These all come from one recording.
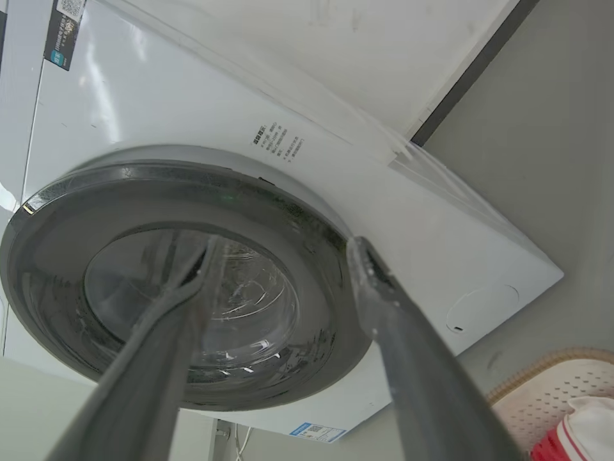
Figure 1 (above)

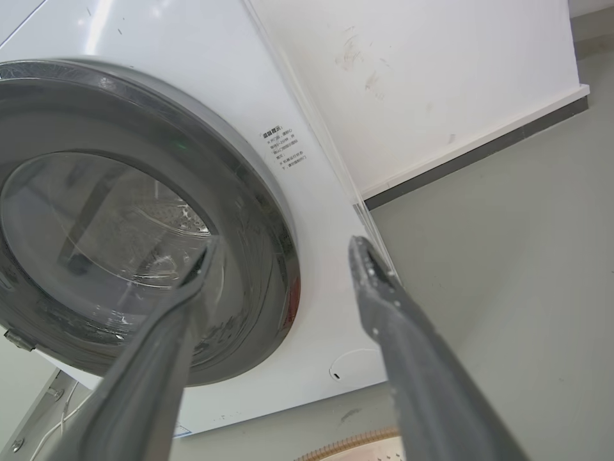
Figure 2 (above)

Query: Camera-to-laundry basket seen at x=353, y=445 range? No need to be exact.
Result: 42 cm.
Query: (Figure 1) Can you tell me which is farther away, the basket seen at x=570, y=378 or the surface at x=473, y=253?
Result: The surface at x=473, y=253.
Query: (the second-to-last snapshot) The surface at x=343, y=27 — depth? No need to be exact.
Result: 80 cm.
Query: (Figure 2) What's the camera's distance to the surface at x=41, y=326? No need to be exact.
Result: 45 cm.
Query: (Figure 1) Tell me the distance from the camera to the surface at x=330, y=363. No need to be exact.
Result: 49 cm.
